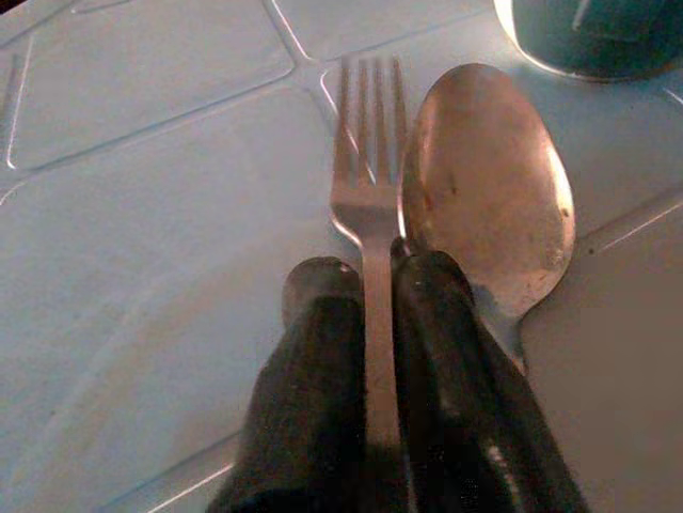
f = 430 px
Query: depth of the fork at (368, 192)
[m]
Result: Around 0.114 m.
Query: Please tell me the depth of pixel (399, 391) as seen from the camera. [m]
Result: Around 0.076 m.
Query: Find the real distance, not the image one, between the fork at (368, 192) and pixel (165, 455). [m]
Result: Around 0.076 m.
Query: Q: distance between pixel (128, 304) and pixel (81, 417)? [m]
Result: Around 0.028 m.
Query: Which sits further from the lens, pixel (96, 86) or pixel (81, 417)?
Result: Pixel (96, 86).
Query: For the log: distance between pixel (399, 391) and pixel (171, 393)? [m]
Result: Around 0.053 m.
Query: How far is pixel (165, 455) from me, looking through this camera? [m]
Result: Around 0.089 m.
Query: distance from pixel (542, 297) to pixel (96, 86)? [m]
Result: Around 0.163 m.
